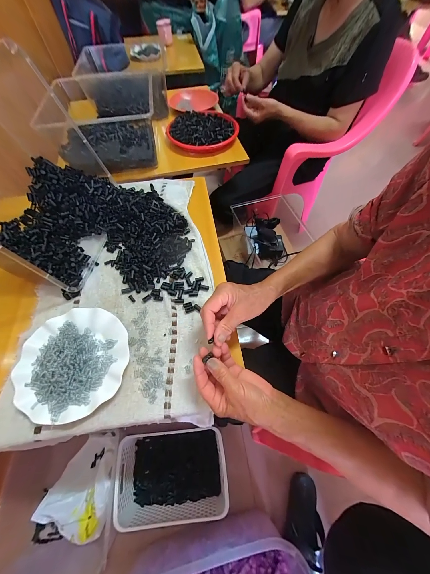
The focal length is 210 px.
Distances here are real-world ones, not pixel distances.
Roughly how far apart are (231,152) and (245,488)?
1.046m

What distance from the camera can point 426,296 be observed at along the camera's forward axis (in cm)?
20.0

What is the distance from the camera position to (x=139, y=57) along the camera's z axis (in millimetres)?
1083

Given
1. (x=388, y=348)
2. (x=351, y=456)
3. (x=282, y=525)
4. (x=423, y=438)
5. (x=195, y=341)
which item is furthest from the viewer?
(x=282, y=525)

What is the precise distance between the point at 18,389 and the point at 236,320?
0.367m

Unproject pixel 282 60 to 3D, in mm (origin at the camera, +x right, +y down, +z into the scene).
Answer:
(250, -832, 773)

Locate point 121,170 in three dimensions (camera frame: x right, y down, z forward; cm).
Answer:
(-28.1, -35.3, 63.5)

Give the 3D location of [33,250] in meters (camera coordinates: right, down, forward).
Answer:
(-0.360, -0.072, 0.416)

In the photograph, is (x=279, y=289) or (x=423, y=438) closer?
(x=423, y=438)

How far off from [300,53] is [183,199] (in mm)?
700

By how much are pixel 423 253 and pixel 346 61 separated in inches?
29.95

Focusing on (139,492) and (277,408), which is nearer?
(277,408)

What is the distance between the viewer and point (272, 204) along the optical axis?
803mm

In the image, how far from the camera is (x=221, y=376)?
304 millimetres

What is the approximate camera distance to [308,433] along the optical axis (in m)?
0.284

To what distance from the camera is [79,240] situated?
1.640 ft

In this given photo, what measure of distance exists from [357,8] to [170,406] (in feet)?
3.600

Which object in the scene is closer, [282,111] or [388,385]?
[388,385]

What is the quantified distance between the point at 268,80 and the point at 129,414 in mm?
1175

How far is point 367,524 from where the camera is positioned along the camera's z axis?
0.333m

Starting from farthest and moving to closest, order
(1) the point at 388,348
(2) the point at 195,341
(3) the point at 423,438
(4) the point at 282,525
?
(4) the point at 282,525, (2) the point at 195,341, (1) the point at 388,348, (3) the point at 423,438

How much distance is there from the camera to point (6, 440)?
1.055 feet

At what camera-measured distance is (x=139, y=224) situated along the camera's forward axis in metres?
0.507
